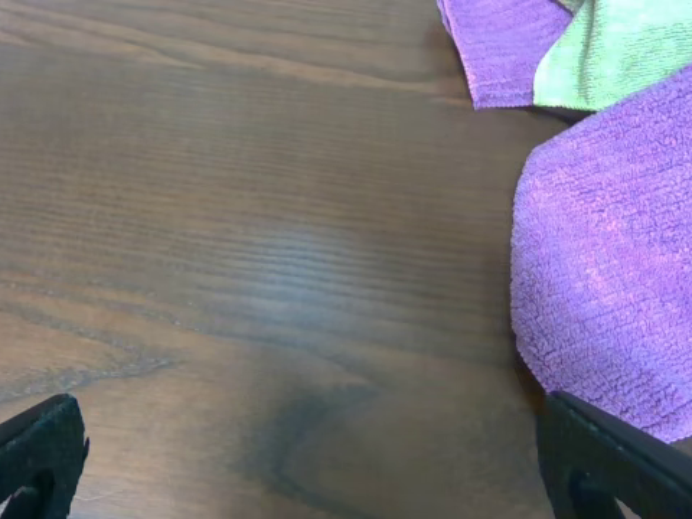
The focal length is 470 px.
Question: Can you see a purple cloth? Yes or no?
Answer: Yes

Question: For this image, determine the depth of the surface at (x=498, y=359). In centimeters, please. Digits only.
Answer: 20.9

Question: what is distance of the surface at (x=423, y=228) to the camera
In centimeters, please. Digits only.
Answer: 23.9

